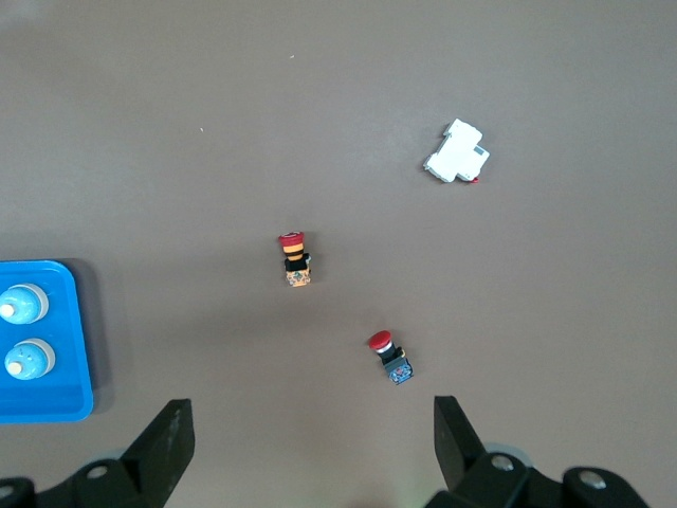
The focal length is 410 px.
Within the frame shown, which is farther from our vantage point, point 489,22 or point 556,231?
point 556,231

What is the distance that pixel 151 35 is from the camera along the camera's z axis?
578 mm

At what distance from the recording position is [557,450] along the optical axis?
670 millimetres

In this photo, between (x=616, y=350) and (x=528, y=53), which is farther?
(x=616, y=350)

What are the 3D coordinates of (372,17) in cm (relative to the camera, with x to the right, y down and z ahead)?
(4.5, -33.2, 56.6)

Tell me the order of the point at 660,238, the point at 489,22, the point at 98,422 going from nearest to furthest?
the point at 489,22, the point at 660,238, the point at 98,422

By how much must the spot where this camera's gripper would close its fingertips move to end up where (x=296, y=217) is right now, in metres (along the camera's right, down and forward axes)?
(-0.055, -0.117, 0.454)

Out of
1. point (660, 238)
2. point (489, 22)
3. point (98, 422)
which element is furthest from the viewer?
point (98, 422)

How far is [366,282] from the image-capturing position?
631 millimetres

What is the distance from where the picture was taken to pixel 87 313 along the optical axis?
654 millimetres

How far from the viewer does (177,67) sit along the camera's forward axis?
0.585 meters

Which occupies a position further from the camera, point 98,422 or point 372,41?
point 98,422

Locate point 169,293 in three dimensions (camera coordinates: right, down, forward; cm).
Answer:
(-27.0, 6.0, 64.5)

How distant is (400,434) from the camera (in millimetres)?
675

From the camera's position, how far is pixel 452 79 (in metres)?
0.577

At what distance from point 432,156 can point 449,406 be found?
0.479 metres

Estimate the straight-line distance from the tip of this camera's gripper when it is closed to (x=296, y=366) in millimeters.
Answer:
513

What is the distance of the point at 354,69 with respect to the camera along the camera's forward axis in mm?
579

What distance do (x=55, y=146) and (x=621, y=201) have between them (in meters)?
0.848

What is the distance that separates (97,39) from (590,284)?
813 mm

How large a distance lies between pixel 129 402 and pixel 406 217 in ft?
1.799

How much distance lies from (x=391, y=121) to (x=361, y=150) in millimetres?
61

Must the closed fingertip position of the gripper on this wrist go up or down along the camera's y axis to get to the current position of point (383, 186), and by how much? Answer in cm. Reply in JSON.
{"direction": "up", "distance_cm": 16.2}

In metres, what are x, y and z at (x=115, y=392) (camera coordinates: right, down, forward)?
(-0.375, 0.228, 0.677)

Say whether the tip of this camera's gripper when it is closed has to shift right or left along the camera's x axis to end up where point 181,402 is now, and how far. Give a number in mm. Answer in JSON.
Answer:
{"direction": "left", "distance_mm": 44}

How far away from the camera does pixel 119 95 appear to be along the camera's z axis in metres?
0.594

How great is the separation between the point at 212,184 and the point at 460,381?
1.625 feet
